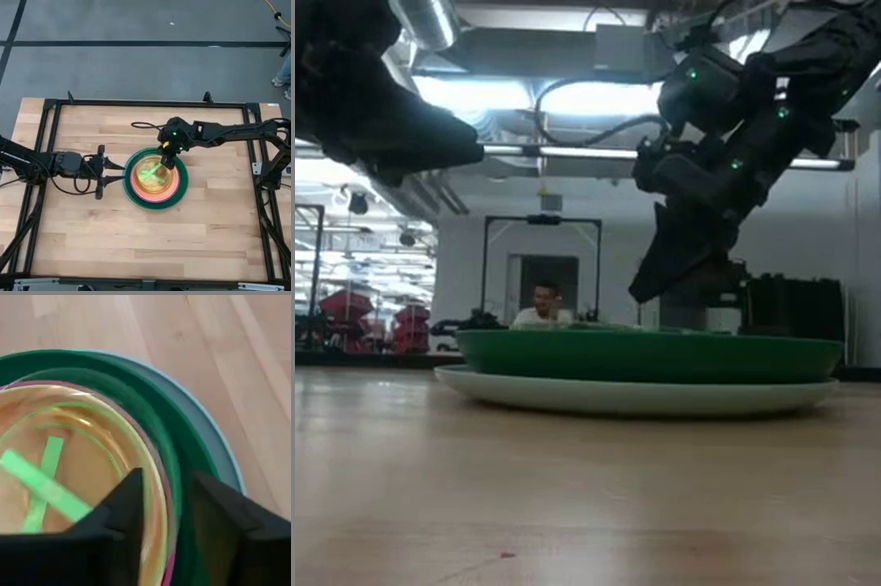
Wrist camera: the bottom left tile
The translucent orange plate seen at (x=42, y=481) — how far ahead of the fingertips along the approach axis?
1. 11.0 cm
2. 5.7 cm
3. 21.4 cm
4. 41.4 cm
2
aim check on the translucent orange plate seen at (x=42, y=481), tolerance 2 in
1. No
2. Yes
1
